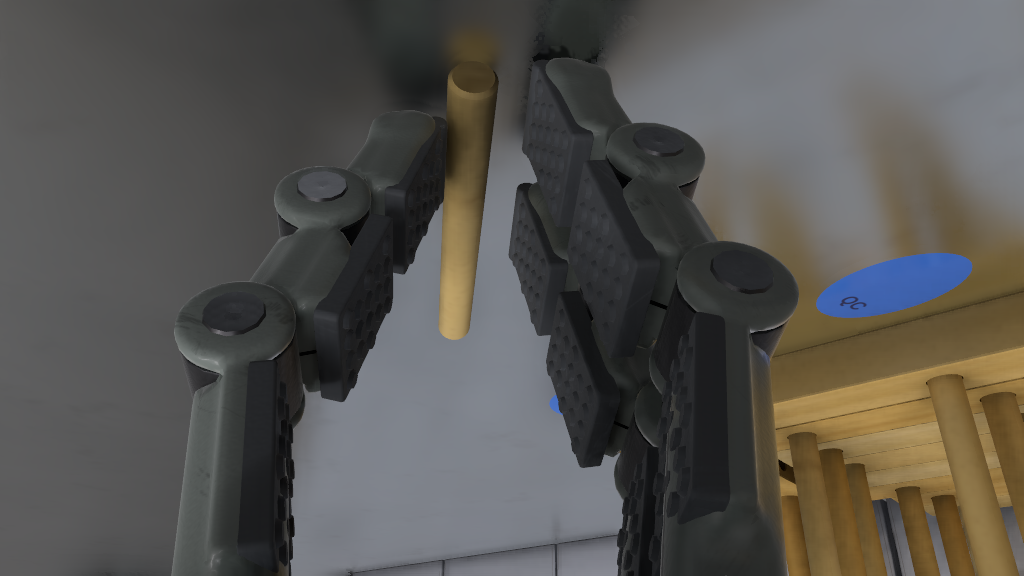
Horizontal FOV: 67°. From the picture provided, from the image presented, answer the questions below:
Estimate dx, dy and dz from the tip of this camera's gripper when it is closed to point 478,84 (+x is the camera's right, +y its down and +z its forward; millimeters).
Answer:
(0, -16, -10)

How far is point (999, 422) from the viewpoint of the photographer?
227 millimetres

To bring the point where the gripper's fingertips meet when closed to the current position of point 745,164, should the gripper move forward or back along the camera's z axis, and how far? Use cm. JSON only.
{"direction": "forward", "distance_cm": 1.8}

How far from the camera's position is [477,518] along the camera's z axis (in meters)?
0.46

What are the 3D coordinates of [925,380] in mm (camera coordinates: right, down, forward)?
(119, 27, 222)

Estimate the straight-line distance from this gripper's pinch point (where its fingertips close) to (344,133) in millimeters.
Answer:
33

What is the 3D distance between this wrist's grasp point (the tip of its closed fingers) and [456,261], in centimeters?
4.1

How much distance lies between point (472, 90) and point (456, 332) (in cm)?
9.4

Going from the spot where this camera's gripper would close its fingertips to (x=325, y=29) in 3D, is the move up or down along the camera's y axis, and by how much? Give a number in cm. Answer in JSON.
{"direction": "up", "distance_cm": 2.5}

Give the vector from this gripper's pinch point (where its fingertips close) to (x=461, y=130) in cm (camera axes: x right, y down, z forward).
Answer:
(-0.4, -0.9, -0.3)

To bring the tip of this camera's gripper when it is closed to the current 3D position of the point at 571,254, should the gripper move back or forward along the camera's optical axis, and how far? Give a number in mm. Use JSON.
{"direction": "back", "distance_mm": 25}

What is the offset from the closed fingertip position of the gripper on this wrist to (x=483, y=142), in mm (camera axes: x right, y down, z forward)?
(0, -8, 1)

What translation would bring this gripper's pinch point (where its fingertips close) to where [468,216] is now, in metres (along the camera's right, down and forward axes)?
(-0.004, 0.004, 0.021)

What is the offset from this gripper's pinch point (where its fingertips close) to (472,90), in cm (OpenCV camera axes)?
(-0.1, -1.5, -1.0)

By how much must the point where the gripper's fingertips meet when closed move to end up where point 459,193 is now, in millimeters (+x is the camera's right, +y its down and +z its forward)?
(-5, 0, 14)

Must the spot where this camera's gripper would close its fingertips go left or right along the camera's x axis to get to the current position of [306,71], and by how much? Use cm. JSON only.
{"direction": "left", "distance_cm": 3.2}

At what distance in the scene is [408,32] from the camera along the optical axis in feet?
0.43

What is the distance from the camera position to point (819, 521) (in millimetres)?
249
